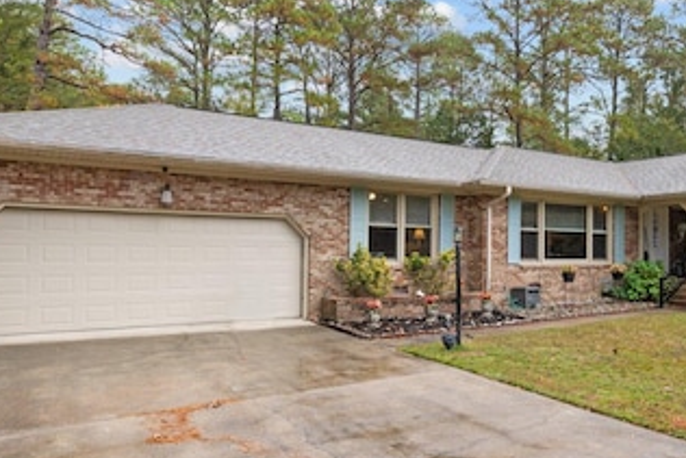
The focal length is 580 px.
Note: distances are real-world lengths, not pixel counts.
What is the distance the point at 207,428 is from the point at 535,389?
3.20 metres

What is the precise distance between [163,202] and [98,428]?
18.6 ft

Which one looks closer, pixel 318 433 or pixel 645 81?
pixel 318 433

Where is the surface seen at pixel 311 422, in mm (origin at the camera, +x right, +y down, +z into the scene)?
(-216, 1666, 5081)

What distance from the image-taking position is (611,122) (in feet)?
78.4

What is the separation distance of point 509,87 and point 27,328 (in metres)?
18.6

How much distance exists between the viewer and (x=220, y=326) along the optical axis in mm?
10620

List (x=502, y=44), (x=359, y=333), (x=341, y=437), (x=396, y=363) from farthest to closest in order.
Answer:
1. (x=502, y=44)
2. (x=359, y=333)
3. (x=396, y=363)
4. (x=341, y=437)

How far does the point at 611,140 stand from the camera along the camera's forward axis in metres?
24.4

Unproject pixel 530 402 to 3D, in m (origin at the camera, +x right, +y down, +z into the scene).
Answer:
(1.86, 1.70, 5.39)

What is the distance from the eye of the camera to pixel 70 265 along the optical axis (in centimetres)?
999

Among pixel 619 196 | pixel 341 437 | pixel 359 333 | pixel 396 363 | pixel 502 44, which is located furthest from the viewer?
pixel 502 44

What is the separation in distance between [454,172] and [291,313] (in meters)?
4.82

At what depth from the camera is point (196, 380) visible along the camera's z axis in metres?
6.70

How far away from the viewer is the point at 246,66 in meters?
23.4

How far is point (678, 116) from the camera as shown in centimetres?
2542

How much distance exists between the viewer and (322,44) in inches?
867

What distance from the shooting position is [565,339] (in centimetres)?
869

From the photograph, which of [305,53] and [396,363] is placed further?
[305,53]

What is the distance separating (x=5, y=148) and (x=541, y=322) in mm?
9068

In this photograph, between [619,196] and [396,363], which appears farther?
[619,196]

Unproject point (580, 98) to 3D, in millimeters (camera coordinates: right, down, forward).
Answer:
(10695, -5800, 24715)

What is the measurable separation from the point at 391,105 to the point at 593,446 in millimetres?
22089
